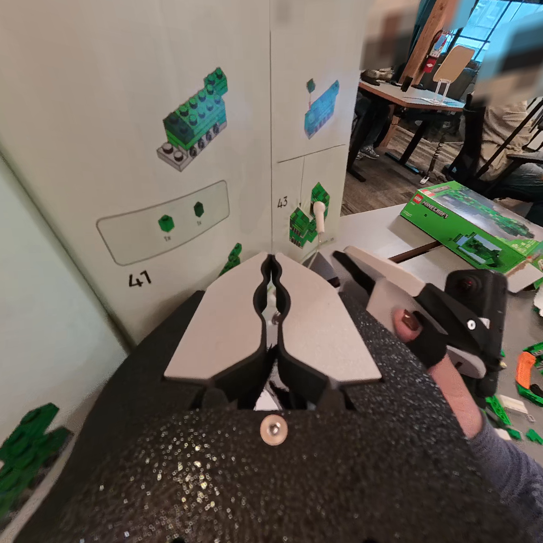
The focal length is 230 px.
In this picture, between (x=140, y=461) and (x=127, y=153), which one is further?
(x=127, y=153)

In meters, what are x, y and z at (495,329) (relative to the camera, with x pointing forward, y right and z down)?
(0.196, 0.193, 0.050)

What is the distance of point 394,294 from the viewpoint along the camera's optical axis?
0.157m

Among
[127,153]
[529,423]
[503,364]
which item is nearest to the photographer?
[127,153]

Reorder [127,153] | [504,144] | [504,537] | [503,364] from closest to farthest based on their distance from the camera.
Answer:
[504,537]
[127,153]
[503,364]
[504,144]

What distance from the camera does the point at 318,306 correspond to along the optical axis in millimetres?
88

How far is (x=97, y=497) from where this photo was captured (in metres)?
0.041

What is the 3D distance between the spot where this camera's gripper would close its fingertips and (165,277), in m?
0.069

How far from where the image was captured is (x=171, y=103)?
0.234 feet

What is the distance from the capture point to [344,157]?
179 millimetres

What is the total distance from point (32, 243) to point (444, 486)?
0.337 feet

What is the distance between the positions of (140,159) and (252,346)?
0.221ft

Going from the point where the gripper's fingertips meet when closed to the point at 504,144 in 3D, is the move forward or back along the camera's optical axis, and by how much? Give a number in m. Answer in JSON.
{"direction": "forward", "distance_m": 1.312}

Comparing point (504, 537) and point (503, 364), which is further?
point (503, 364)

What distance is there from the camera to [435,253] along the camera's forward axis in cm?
54.9

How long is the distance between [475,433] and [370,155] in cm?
336.0

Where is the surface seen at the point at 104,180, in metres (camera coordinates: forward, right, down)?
(0.065, -0.048, -0.026)

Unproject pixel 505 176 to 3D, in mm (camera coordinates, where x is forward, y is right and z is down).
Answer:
(1635, 1681, -681)

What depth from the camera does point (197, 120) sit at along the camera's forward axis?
80 mm

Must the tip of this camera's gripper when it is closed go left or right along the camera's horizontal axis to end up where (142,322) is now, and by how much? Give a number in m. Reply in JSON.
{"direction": "left", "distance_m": 0.052}

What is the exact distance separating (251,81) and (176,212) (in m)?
0.061

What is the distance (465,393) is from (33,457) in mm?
225

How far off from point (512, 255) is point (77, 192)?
696mm

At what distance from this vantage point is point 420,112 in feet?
6.914

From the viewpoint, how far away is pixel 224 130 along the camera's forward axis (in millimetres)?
90

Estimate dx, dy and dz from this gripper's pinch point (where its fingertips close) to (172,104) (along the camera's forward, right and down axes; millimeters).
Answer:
(-72, -31, -43)

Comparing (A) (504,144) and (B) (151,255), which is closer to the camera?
(B) (151,255)
